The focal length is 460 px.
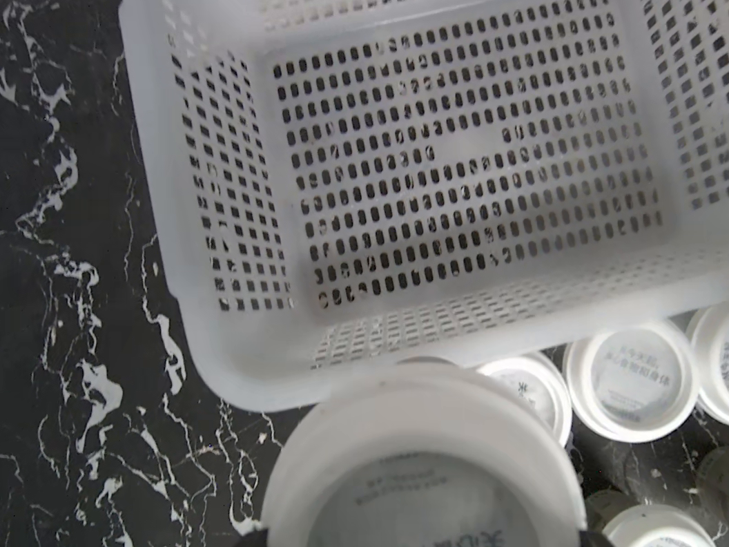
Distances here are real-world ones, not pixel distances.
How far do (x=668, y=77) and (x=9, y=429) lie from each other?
1.670ft

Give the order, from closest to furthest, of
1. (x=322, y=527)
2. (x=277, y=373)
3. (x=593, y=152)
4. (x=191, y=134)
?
(x=322, y=527), (x=277, y=373), (x=191, y=134), (x=593, y=152)

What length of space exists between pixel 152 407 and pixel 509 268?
0.263m

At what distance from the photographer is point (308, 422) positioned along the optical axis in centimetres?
9.2

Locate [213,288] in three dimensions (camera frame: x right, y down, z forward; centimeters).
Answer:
(-7.2, 0.7, 24.1)

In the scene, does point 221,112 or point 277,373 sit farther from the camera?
point 221,112

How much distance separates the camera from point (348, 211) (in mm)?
329

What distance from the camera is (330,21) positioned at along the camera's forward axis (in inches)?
13.06

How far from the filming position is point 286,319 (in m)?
0.297

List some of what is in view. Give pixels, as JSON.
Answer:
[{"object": "wide white printed lid", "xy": [411, 457]}]

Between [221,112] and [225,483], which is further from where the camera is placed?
[225,483]

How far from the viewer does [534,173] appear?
318mm

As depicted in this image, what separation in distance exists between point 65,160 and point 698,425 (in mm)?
487

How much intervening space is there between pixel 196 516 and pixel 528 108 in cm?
35.4

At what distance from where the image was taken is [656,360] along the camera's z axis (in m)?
0.238

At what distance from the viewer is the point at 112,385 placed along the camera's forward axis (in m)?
0.345

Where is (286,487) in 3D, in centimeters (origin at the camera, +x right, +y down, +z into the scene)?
(-1.3, 3.6, 8.5)

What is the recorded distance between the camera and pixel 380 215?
32.6 cm
